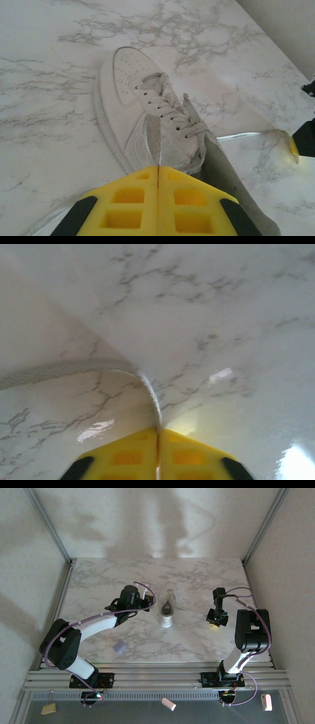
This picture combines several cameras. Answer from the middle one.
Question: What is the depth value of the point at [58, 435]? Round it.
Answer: 9 centimeters

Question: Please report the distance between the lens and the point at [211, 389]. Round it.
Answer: 8 centimeters

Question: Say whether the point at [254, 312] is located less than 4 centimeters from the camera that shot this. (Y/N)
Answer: N

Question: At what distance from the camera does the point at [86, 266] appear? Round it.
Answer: 6 centimeters

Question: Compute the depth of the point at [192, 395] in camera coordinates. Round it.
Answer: 8 centimeters

